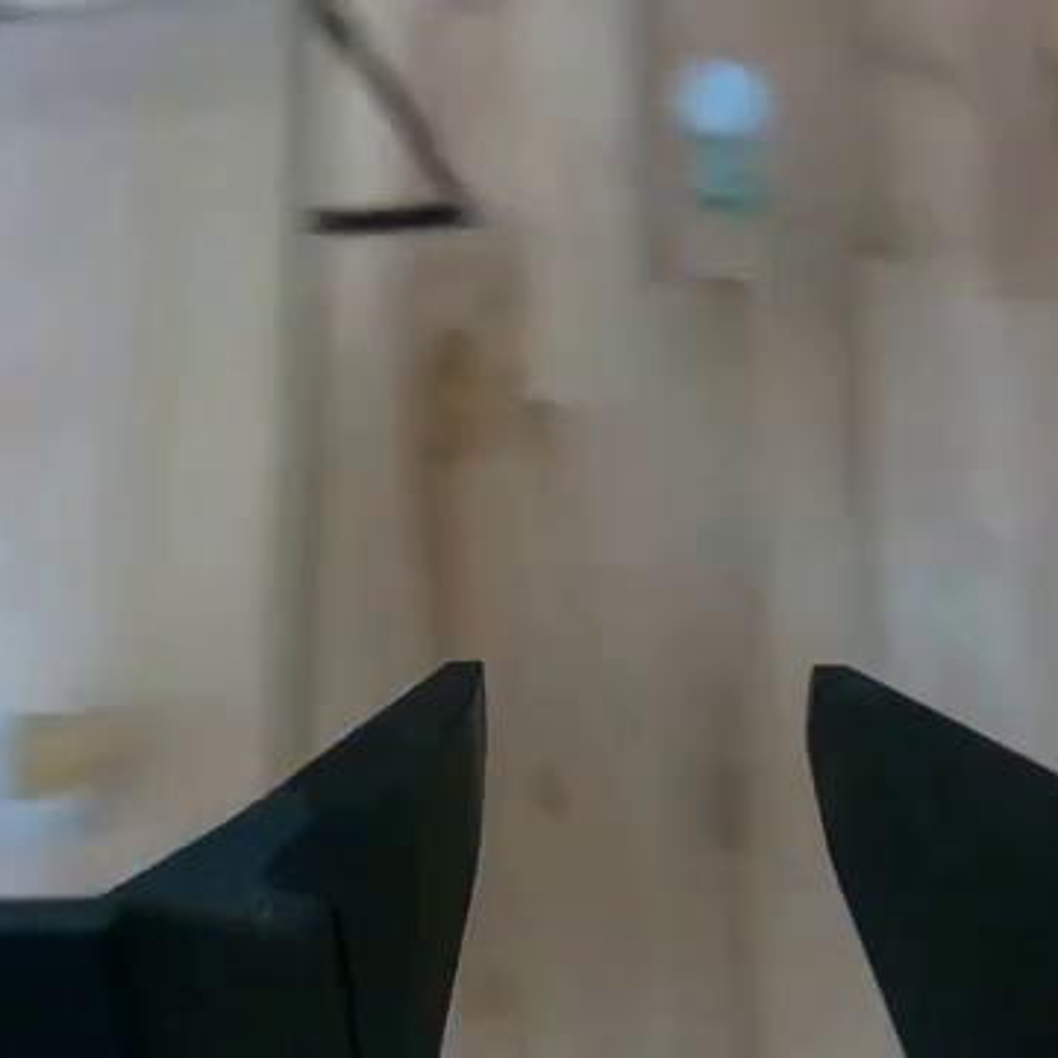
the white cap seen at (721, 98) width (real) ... 31 mm
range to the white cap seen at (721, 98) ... 319 mm
